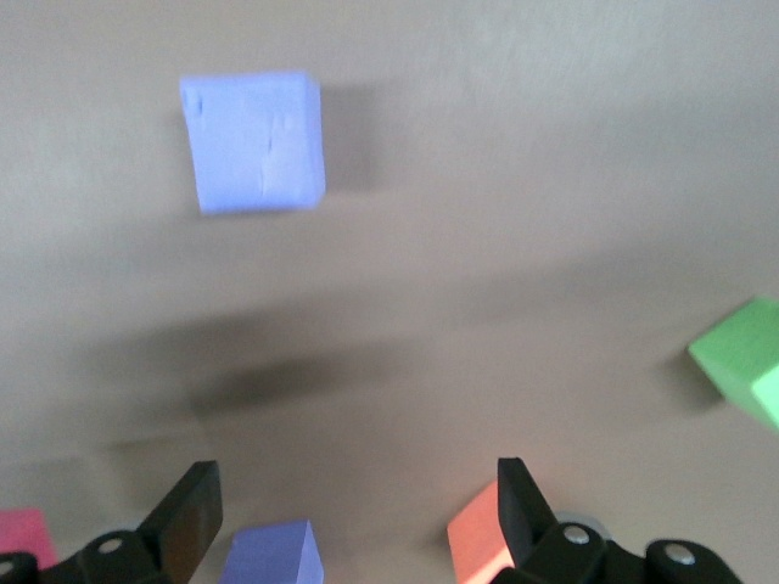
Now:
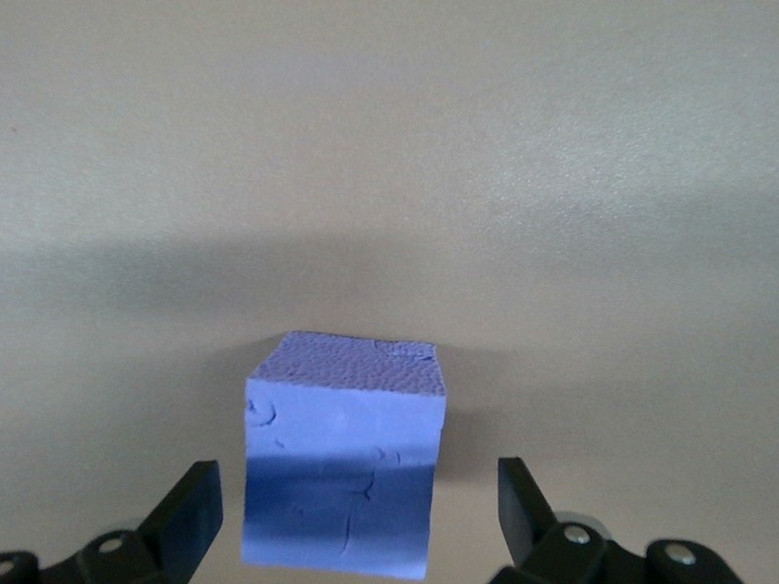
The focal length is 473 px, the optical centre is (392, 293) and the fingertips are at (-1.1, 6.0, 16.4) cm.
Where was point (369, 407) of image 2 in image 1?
[258, 94]
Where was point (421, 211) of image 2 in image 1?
out of view
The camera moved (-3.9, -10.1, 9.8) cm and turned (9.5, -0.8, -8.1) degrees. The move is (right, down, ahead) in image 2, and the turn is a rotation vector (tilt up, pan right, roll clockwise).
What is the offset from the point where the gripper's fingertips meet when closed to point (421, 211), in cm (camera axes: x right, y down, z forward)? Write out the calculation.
In image 1: out of view, so can't triangulate
Estimated depth ≈ 18.5 cm
Right of the camera = (x − centre x) × depth ÷ focal length = (421 − 392) × 18.5 ÷ 473 = 1.1 cm
Down from the camera = (y − centre y) × depth ÷ focal length = (211 − 293) × 18.5 ÷ 473 = -3.2 cm
Offset = (right, down, depth) − fingertips = (1.1, -3.2, 18.5) − (-1.1, 6.0, 16.4) = (2.2, -9.2, 2.1) cm
Is that point where the fingertips would close? no
